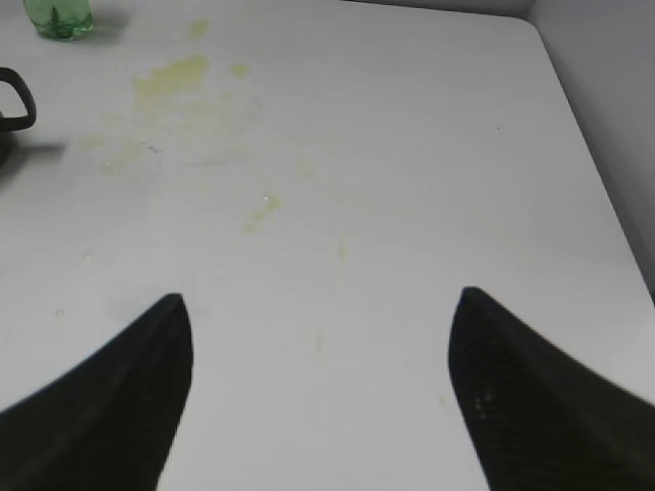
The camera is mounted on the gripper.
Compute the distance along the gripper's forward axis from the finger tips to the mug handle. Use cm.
29.6
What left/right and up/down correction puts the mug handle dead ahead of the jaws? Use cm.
left by 23.0, up by 2.0
